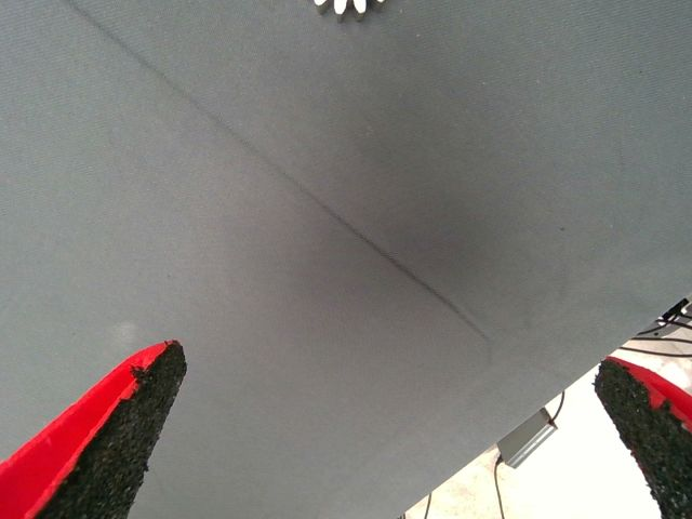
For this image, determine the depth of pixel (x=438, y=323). Approximately 23.6 cm.
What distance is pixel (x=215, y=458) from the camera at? Approximately 27.1 cm.
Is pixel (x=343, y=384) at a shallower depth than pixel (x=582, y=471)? Yes.
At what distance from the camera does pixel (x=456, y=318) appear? Approximately 23.5 cm.
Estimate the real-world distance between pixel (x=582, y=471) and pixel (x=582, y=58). Approximately 171.1 cm.
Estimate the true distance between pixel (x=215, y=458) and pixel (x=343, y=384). Approximately 10.2 cm.
